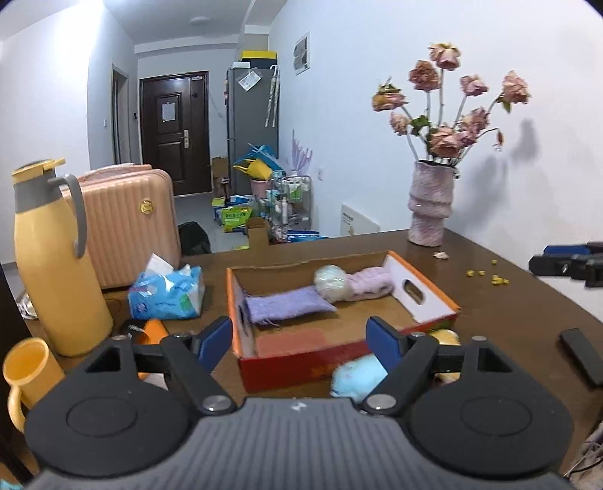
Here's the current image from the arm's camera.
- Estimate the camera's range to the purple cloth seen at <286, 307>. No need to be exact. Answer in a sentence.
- The purple cloth seen at <286, 307> is at a depth of 44 centimeters.
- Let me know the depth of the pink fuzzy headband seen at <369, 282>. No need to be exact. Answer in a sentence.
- Measured from the camera, the pink fuzzy headband seen at <369, 282> is 51 centimeters away.
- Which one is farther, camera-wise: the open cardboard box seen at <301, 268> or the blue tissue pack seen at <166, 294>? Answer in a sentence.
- Between the open cardboard box seen at <301, 268> and the blue tissue pack seen at <166, 294>, the one lying at greater depth is the open cardboard box.
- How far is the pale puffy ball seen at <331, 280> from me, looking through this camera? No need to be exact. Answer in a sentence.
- The picture puts the pale puffy ball seen at <331, 280> at a depth of 48 centimeters.
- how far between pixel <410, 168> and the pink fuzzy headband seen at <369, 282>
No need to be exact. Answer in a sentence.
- Measured point to point, pixel <410, 168> and the pink fuzzy headband seen at <369, 282> are 79 centimeters apart.
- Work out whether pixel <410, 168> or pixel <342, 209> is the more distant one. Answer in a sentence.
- In this photo, of pixel <410, 168> and pixel <342, 209>, the more distant one is pixel <342, 209>.
